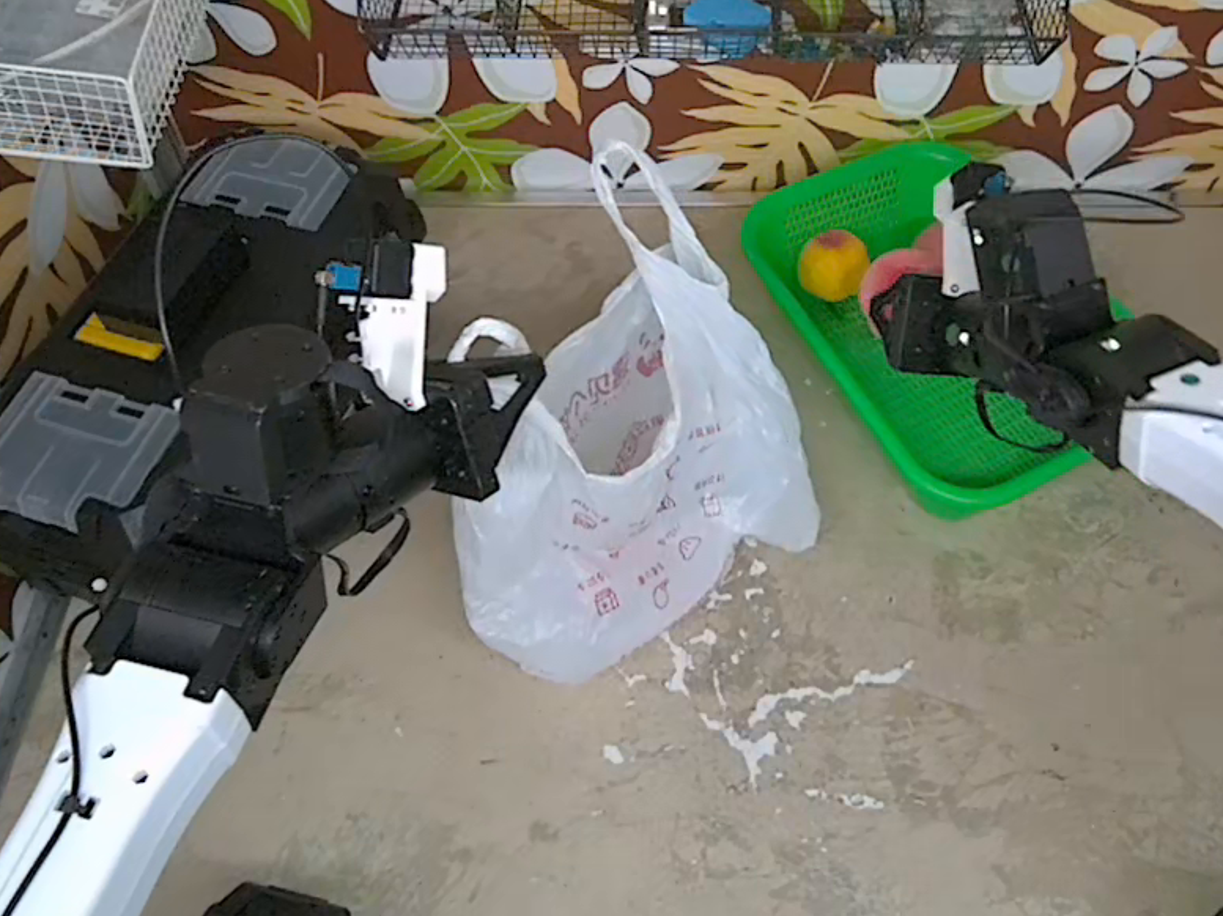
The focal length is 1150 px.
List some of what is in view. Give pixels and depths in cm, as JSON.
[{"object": "black toolbox", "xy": [266, 224], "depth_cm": 96.9}, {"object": "blue object in basket", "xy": [727, 22], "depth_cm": 96.6}]
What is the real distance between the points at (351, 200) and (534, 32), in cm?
24.8
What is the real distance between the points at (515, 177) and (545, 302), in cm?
18.3
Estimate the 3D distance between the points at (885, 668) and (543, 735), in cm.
27.2
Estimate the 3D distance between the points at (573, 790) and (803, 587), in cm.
24.2
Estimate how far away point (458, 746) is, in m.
0.872
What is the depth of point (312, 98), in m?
1.173
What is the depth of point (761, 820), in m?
0.841
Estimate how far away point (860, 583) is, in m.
0.956
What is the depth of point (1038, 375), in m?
0.649
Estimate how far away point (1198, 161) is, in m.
1.238
